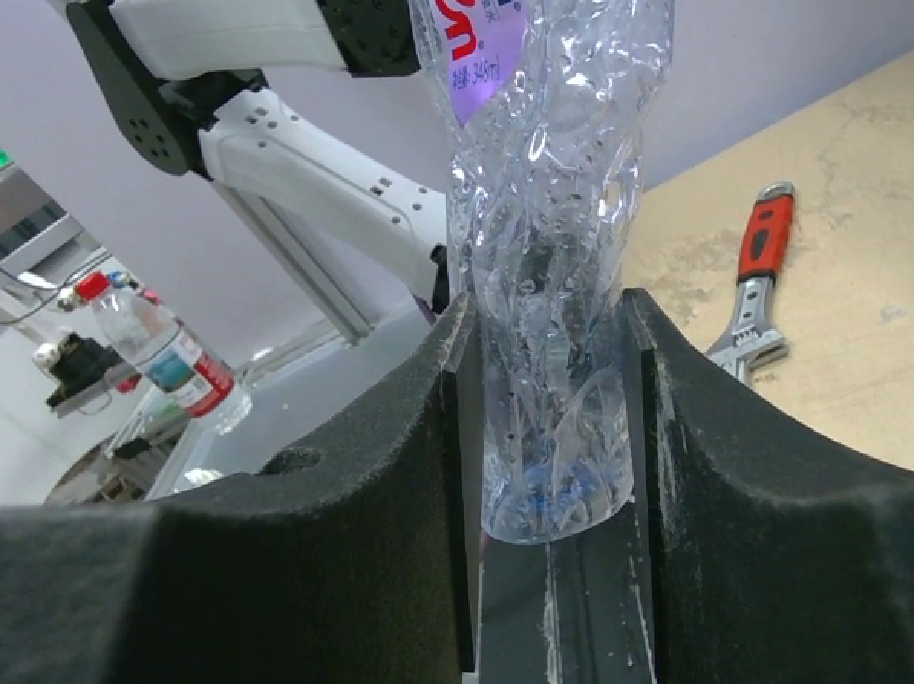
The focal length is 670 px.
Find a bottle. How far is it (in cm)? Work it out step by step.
Pixel: (152, 340)
Edge pixels: (139, 371), (182, 328)
Size in the image = sqrt((182 - 139)^2 + (371 - 328)^2) = 61 px
True size: about 5.8 cm
Distance = focal length * true size / size in the image = 670 * 5.8 / 61 = 63.7 cm
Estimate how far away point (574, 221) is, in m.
0.117
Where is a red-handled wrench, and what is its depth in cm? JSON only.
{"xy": [750, 343], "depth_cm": 43.0}
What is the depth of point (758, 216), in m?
0.532
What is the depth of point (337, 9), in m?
0.348
